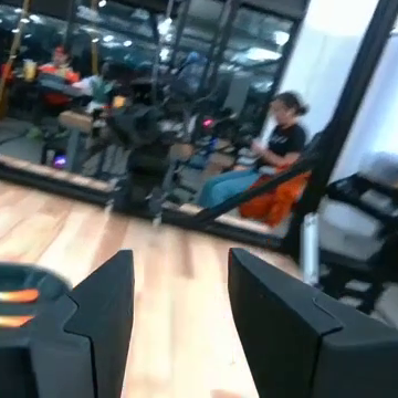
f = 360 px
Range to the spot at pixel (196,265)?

The camera is 65.0cm from the spot at pixel (196,265).

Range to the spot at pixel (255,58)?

The camera is 431.5cm from the spot at pixel (255,58).

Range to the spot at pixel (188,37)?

The camera is 412.1cm from the spot at pixel (188,37).

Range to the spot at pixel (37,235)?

The camera is 56.4cm from the spot at pixel (37,235).

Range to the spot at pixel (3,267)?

The camera is 41.5cm from the spot at pixel (3,267).

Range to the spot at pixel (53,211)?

The camera is 67.0cm from the spot at pixel (53,211).

